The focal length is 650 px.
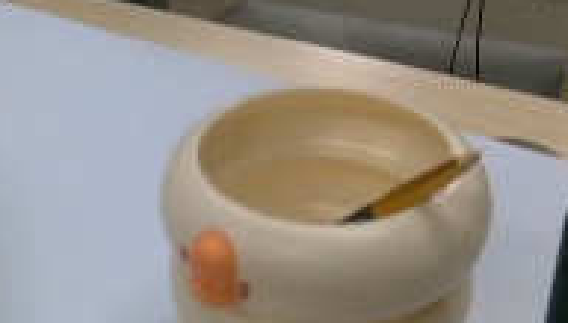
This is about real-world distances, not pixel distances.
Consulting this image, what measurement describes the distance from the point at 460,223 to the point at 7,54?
1.410 feet

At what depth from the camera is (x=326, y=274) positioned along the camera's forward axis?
168 millimetres

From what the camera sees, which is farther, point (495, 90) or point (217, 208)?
point (495, 90)

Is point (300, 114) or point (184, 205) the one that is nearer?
point (184, 205)

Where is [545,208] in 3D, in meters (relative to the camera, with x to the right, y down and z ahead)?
(0.127, 0.024, 0.338)

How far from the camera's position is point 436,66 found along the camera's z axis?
5.290 feet

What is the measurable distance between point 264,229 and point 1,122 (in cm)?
30.1

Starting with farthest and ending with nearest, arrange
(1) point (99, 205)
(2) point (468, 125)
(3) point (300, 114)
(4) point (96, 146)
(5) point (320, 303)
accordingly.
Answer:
(2) point (468, 125) → (4) point (96, 146) → (1) point (99, 205) → (3) point (300, 114) → (5) point (320, 303)

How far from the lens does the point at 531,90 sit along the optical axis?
153.4 centimetres

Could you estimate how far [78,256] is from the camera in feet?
0.99

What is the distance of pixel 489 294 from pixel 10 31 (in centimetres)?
44.4

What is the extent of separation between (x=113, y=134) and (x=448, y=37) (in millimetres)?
1284

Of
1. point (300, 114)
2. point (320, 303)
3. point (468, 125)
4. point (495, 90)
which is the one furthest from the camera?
point (495, 90)

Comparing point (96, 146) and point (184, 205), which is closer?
point (184, 205)

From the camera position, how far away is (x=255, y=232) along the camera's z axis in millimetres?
173

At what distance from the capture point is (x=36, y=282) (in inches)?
11.31

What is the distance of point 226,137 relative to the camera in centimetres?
22.6

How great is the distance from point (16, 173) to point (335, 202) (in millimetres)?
206

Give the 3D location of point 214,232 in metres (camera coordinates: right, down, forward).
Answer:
(-0.020, 0.020, 0.177)

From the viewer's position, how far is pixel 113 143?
38.7cm

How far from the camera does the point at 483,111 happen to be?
457 millimetres

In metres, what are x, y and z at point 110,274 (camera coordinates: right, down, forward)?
(-0.082, 0.053, 0.293)
